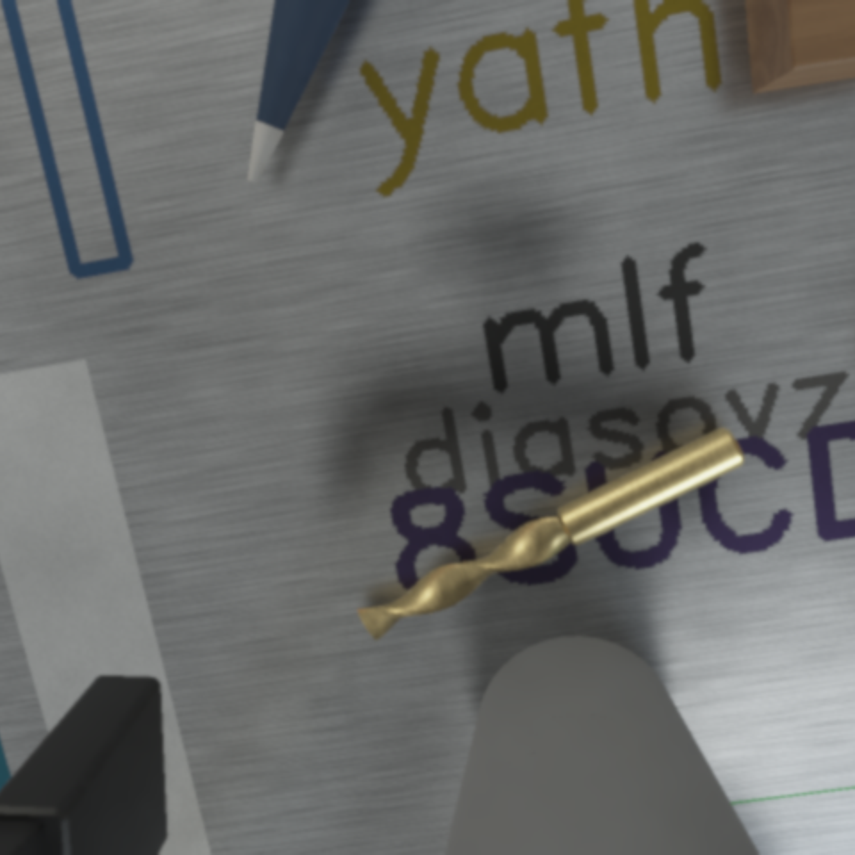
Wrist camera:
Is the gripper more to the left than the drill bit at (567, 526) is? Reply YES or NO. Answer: YES.
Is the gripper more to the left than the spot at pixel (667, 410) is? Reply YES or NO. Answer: YES.
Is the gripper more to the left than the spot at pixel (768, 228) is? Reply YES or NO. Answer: YES.
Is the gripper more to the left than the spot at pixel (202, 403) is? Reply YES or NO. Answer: NO.
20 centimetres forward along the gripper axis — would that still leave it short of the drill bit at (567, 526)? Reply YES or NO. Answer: NO.
